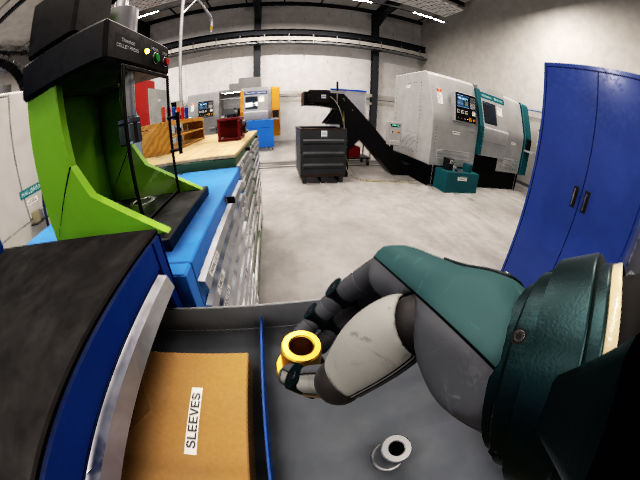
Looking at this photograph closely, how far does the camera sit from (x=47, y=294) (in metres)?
0.162

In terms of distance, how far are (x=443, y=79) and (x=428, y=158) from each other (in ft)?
5.760

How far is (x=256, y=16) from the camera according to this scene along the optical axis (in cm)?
751.0

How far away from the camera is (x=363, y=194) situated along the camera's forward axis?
406.0 cm

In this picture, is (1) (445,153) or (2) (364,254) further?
(1) (445,153)

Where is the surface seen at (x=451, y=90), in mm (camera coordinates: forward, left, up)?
(3987, -2676, 3042)

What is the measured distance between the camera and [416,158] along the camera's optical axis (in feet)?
16.056

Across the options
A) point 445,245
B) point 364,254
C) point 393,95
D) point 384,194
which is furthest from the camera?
point 393,95

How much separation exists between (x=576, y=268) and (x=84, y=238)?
0.502 m

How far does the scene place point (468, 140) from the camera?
4.375 meters

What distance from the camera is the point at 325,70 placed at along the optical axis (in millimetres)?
9740

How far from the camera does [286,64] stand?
932.4 centimetres

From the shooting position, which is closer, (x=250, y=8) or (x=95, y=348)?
(x=95, y=348)

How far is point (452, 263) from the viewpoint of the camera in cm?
8.8

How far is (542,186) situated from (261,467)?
225.9cm

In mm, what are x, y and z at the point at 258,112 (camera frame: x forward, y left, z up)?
(8194, 2253, 4670)

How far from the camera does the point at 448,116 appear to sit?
4087 millimetres

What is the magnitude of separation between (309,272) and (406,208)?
2.100 metres

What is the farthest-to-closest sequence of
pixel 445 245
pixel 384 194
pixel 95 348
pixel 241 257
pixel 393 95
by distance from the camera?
pixel 393 95, pixel 384 194, pixel 445 245, pixel 241 257, pixel 95 348

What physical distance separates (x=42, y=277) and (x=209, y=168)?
934 mm

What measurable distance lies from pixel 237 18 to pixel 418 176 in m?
10.741

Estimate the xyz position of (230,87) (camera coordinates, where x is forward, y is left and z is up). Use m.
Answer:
(8.369, 3.602, 6.137)

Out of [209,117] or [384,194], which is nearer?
[384,194]
